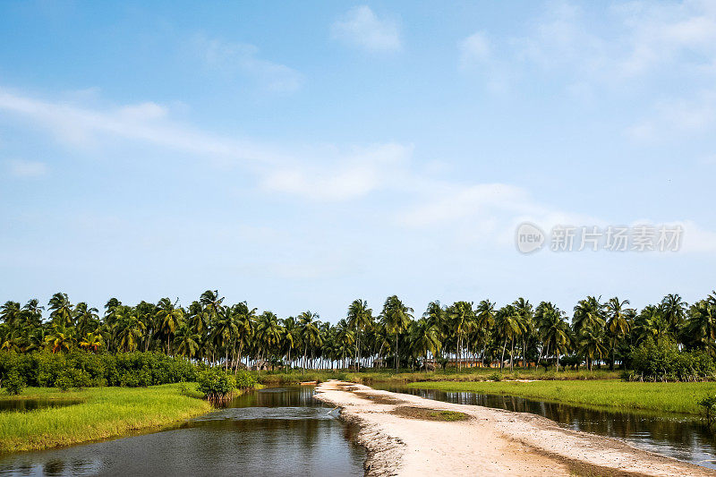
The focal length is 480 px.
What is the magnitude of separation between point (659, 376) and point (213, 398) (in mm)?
67281

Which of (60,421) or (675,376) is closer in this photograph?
(60,421)

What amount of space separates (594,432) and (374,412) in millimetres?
19830

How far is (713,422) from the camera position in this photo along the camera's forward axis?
3638 cm

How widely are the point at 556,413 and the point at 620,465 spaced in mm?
24487

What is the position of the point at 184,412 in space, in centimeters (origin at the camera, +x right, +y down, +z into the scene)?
(-1614, 1618, 4503)

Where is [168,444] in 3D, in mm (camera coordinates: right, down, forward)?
(-12329, 13407, 31469)

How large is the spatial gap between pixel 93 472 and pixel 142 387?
167 ft

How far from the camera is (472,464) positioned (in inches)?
900

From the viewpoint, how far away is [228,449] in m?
29.8

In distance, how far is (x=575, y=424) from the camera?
124 feet

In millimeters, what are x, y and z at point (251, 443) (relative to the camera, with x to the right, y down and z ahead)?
(-7000, 13528, 31891)

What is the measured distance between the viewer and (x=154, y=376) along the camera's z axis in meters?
72.8

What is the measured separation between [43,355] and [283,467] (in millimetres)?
63483

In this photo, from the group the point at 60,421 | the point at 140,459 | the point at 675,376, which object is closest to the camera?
the point at 140,459

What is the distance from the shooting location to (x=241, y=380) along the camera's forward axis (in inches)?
3125

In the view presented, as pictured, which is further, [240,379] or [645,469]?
[240,379]

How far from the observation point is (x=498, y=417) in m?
41.8

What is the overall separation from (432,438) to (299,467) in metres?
9.15

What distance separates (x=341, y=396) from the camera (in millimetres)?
65812

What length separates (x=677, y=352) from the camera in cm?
7631

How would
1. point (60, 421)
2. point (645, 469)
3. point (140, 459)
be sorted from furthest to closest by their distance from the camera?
1. point (60, 421)
2. point (140, 459)
3. point (645, 469)

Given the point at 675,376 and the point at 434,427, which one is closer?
the point at 434,427
